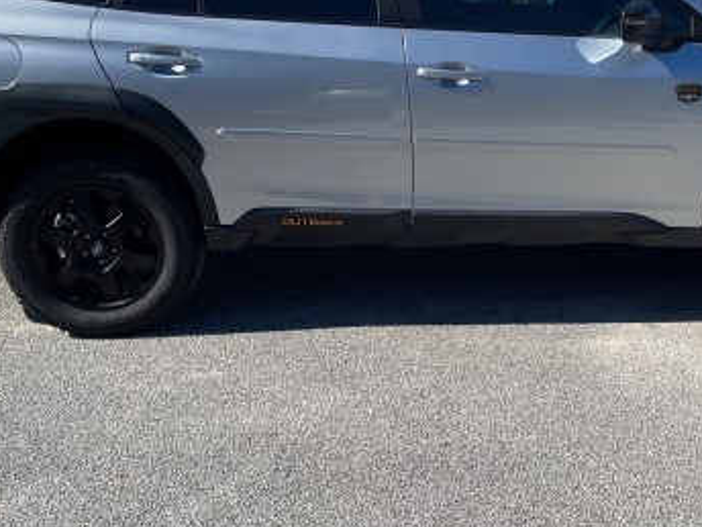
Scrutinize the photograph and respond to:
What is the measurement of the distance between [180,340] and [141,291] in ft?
0.87

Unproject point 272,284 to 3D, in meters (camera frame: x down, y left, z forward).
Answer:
(0.10, 0.39, 4.93)

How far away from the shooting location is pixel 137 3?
156 inches

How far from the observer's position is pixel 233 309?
15.1 ft

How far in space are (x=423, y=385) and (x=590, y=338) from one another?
853 millimetres

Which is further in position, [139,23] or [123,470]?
[139,23]

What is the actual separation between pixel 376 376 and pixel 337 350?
0.31 meters

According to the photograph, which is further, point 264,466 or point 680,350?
point 680,350

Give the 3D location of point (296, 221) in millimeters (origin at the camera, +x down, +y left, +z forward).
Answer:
(-177, 224, 4133)

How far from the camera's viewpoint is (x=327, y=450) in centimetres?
333

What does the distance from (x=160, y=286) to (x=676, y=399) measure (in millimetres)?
2139

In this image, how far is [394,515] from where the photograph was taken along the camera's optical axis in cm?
295

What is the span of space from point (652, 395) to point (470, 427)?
74 centimetres

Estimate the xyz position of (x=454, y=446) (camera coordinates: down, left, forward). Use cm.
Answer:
(61, -35, 332)

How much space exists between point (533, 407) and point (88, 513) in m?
1.54

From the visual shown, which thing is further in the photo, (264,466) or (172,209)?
(172,209)

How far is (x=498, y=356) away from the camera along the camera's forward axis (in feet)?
13.1

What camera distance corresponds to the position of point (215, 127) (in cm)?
395

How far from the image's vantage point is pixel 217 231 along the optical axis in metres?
4.16

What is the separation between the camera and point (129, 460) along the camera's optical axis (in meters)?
3.32

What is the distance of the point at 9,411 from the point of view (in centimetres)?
368
